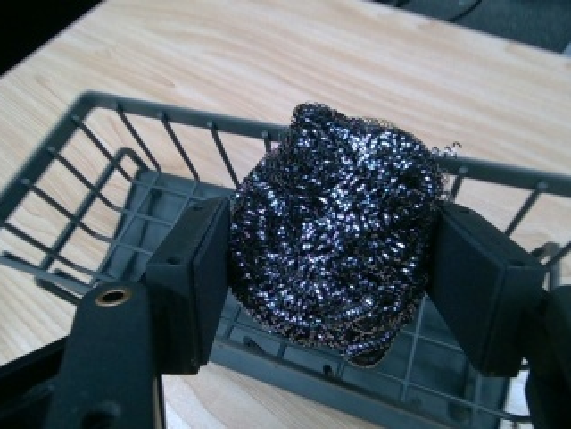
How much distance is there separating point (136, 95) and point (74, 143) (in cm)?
6.6

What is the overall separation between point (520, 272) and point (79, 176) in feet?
0.646

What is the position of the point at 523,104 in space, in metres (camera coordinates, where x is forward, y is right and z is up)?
(0.277, 0.174, 0.080)

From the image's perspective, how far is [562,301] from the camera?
6.6 cm

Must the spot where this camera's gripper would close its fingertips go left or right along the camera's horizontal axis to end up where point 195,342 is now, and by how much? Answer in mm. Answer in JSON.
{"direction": "left", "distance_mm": 29}

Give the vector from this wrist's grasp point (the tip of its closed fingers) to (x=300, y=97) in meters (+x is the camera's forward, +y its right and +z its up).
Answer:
(0.200, 0.001, 0.101)

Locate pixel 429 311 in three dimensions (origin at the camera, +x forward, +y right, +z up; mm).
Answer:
(184, 69, -47)

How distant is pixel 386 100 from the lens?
0.975 feet

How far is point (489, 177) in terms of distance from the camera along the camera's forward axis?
0.140 m

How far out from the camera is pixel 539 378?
0.067 meters

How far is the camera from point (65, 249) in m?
0.274

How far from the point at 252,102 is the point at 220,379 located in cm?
20.9

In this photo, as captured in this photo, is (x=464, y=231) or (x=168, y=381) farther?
(x=168, y=381)

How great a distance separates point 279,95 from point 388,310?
0.854 feet

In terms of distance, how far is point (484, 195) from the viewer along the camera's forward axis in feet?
0.809

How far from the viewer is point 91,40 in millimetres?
394

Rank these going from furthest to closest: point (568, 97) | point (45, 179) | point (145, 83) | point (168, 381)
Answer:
point (145, 83) → point (45, 179) → point (568, 97) → point (168, 381)

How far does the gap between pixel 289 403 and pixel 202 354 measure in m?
0.144

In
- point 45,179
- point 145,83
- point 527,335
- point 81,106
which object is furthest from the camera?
point 145,83

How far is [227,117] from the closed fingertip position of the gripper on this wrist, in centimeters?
8.4

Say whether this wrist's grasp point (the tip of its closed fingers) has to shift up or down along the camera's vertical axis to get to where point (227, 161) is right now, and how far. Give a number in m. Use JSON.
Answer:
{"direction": "up", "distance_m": 0.033}

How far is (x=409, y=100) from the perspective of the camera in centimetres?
29.4

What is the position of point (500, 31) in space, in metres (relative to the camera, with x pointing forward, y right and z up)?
(1.259, 0.715, 0.608)

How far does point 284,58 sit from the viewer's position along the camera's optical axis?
1.110 feet

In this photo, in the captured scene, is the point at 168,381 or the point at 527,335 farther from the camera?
the point at 168,381

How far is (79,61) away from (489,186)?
1.248 feet
